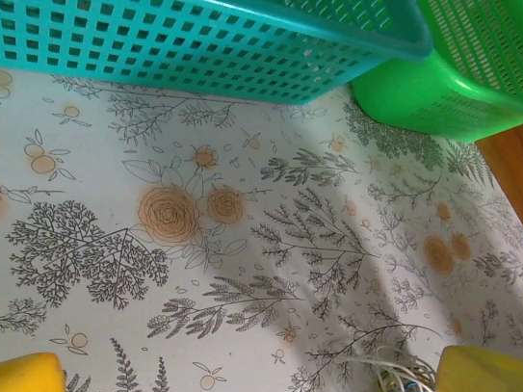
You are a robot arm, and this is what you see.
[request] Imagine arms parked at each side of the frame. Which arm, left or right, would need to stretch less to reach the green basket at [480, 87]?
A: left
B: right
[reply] B: right
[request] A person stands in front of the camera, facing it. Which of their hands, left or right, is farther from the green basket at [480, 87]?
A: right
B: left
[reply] A: right
